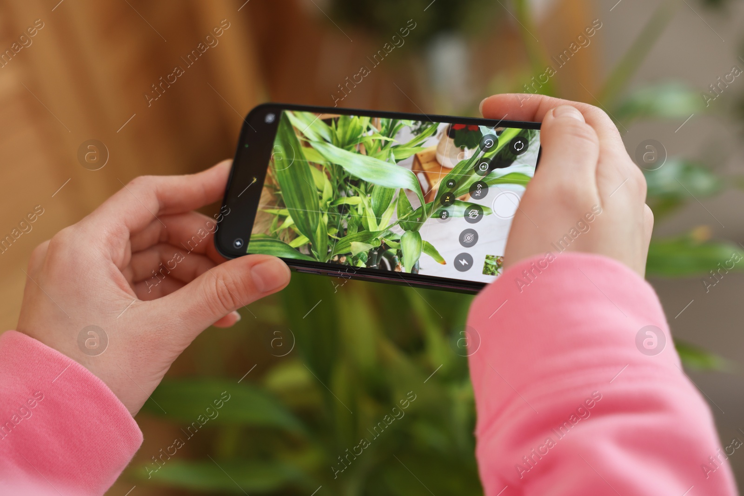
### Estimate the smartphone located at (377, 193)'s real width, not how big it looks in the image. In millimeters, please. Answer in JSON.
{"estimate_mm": 72}

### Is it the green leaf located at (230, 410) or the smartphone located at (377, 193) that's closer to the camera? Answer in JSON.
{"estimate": "smartphone"}

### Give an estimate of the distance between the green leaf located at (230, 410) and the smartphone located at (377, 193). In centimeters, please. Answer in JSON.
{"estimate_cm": 17.0}

